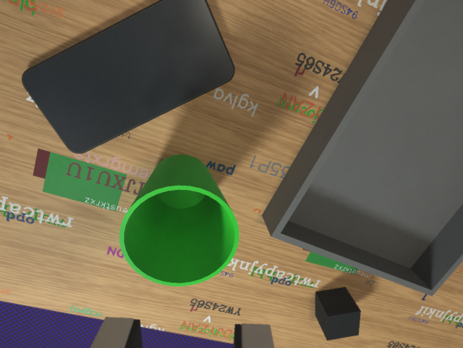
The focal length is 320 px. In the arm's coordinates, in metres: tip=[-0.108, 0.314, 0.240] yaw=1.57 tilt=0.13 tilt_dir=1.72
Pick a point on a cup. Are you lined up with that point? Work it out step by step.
Cup: pixel (179, 225)
Going straight down, the gripper lands at: (185, 170)
Error right in the image ≈ -0.005 m
Error up in the image ≈ -0.058 m
Image right, in the arm's axes = (cos(yaw), sin(yaw)) = (cos(1.57), sin(1.57)) = (0.001, 1.000)
Image up, in the arm's axes = (-sin(yaw), cos(yaw)) = (-1.000, 0.001)
Move = error right * image right + error up * image up = -0.005 * (0.001, 1.000) + (-0.058) * (-1.000, 0.001) = (0.058, -0.005) m
New position = tip + move = (-0.108, 0.314) + (0.058, -0.005) = (-0.050, 0.309) m
Length of the move = sqrt(0.058^2 + (-0.005)^2) = 0.058 m
Lined up (within 0.02 m)? 0.058 >= 0.02, so no
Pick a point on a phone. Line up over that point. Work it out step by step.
Phone: pixel (130, 72)
Going straight down, the gripper lands at: (185, 170)
Error right in the image ≈ -0.042 m
Error up in the image ≈ 0.068 m
Image right, in the arm's axes = (cos(yaw), sin(yaw)) = (cos(1.57), sin(1.57)) = (0.001, 1.000)
Image up, in the arm's axes = (-sin(yaw), cos(yaw)) = (-1.000, 0.001)
Move = error right * image right + error up * image up = -0.042 * (0.001, 1.000) + 0.068 * (-1.000, 0.001) = (-0.068, -0.042) m
New position = tip + move = (-0.108, 0.314) + (-0.068, -0.042) = (-0.176, 0.272) m
Length of the move = sqrt((-0.068)^2 + (-0.042)^2) = 0.080 m
Lined up already (within 0.02 m)? 0.080 >= 0.02, so no
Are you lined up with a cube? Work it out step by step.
Cube: pixel (337, 313)
Going straight down, the gripper lands at: (185, 170)
Error right in the image ≈ 0.160 m
Error up in the image ≈ -0.167 m
Image right, in the arm's axes = (cos(yaw), sin(yaw)) = (cos(1.57), sin(1.57)) = (0.001, 1.000)
Image up, in the arm's axes = (-sin(yaw), cos(yaw)) = (-1.000, 0.001)
Move = error right * image right + error up * image up = 0.160 * (0.001, 1.000) + (-0.167) * (-1.000, 0.001) = (0.167, 0.160) m
New position = tip + move = (-0.108, 0.314) + (0.167, 0.160) = (0.059, 0.474) m
Length of the move = sqrt(0.167^2 + 0.160^2) = 0.231 m
Lined up (within 0.02 m)? 0.231 >= 0.02, so no
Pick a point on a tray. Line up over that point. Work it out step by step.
Tray: pixel (416, 143)
Going straight down, the gripper lands at: (185, 170)
Error right in the image ≈ 0.220 m
Error up in the image ≈ 0.012 m
Image right, in the arm's axes = (cos(yaw), sin(yaw)) = (cos(1.57), sin(1.57)) = (0.001, 1.000)
Image up, in the arm's axes = (-sin(yaw), cos(yaw)) = (-1.000, 0.001)
Move = error right * image right + error up * image up = 0.220 * (0.001, 1.000) + 0.012 * (-1.000, 0.001) = (-0.012, 0.220) m
New position = tip + move = (-0.108, 0.314) + (-0.012, 0.220) = (-0.120, 0.534) m
Length of the move = sqrt((-0.012)^2 + 0.220^2) = 0.220 m
Lined up already (within 0.02 m)? 0.220 >= 0.02, so no
